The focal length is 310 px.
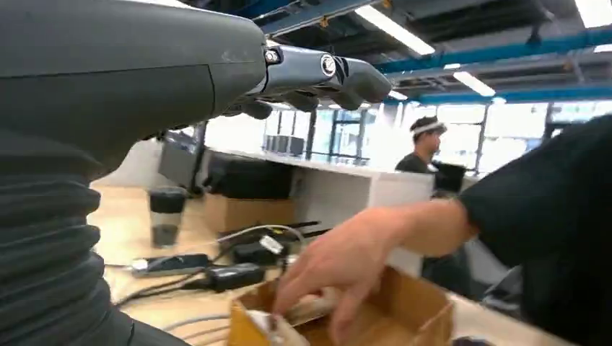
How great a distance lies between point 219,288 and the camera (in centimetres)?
58.4

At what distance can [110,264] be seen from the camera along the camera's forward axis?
2.126 ft

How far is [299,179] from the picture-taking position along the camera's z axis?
977mm

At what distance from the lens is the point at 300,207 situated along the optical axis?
38.21 inches

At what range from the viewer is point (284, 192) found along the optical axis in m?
0.976

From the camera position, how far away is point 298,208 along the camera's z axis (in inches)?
38.59

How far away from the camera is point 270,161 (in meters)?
0.917
